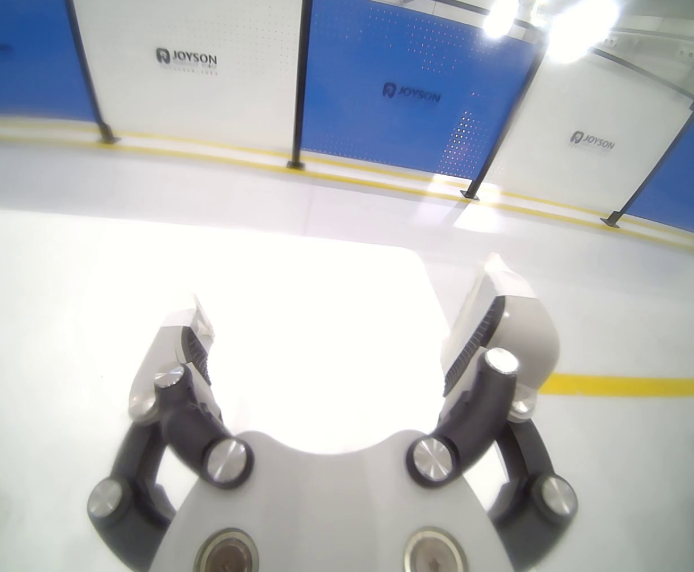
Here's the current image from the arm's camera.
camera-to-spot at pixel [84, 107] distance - 5.5 ft
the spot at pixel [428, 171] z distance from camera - 7.0 ft
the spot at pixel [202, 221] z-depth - 4.7 ft
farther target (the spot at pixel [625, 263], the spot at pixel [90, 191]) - The spot at pixel [625, 263]
